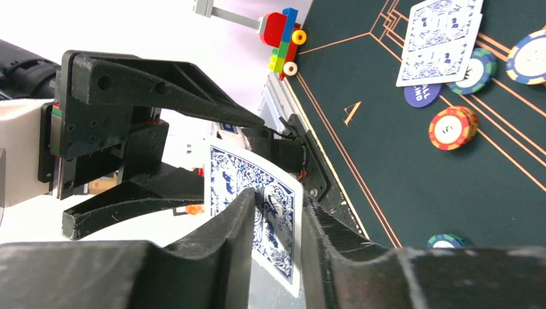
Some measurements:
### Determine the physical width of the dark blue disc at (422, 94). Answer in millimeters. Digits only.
25

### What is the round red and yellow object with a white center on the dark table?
A poker chip

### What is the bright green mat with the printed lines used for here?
The mat is dark, not bright green; it has cards and chips on it

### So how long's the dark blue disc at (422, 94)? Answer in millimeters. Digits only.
38

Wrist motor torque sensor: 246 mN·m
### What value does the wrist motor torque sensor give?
246 mN·m

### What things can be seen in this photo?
Playing cards, poker chips, colorful toy blocks, a robot gripper and a dark table mat

